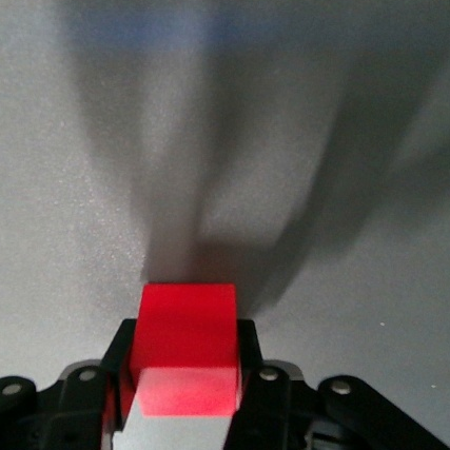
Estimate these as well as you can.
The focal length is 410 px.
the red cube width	3.6 centimeters
